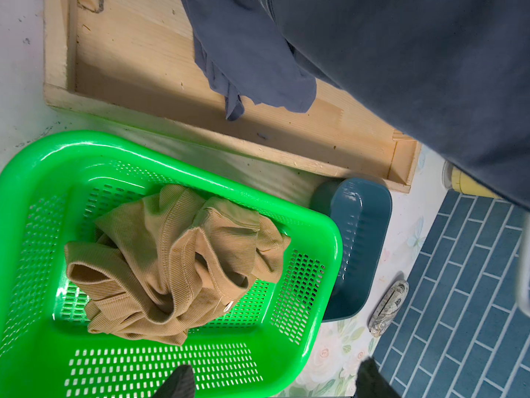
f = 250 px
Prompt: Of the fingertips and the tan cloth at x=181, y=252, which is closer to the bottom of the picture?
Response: the fingertips

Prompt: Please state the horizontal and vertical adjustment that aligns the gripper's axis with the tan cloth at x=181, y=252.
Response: 9.4cm to the left; 5.0cm down

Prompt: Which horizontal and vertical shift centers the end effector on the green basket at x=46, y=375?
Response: 23.2cm to the left; 15.2cm down

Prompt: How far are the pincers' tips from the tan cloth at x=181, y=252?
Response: 18.8cm

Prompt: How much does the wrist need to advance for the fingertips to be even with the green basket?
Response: 9.9cm

